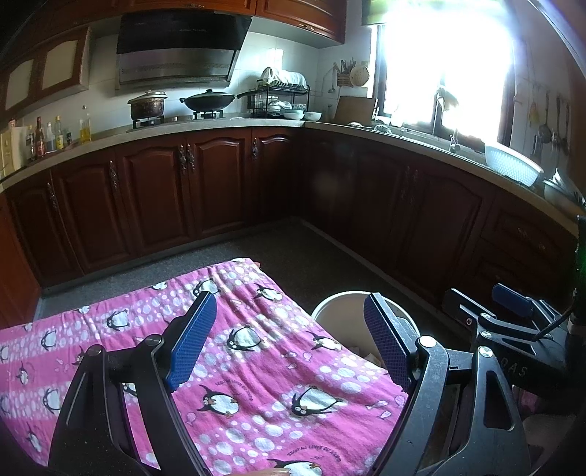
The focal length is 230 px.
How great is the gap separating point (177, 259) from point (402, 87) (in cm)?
208.5

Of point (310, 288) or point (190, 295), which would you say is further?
point (310, 288)

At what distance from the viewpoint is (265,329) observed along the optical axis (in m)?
0.342

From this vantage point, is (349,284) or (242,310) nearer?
(242,310)

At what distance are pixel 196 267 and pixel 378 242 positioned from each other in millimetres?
1063

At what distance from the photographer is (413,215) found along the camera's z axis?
989mm

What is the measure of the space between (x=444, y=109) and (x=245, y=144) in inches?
48.47

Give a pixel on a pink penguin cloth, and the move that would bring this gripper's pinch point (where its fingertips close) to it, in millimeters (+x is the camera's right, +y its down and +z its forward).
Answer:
[256, 366], offset (-47, 145, 154)

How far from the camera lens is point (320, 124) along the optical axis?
4.260 ft

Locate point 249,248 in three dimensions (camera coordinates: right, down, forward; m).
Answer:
(-0.263, 0.052, 1.463)

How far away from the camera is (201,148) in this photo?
111.1 cm

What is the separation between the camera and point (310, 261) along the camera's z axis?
4.549 feet

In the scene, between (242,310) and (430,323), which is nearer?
(242,310)

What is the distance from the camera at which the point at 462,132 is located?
96.2cm

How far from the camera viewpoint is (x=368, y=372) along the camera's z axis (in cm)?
25.8

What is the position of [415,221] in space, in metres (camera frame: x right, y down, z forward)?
(0.616, -0.091, 0.991)

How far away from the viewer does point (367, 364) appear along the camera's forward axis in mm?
280

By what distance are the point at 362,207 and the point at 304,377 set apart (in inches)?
44.35
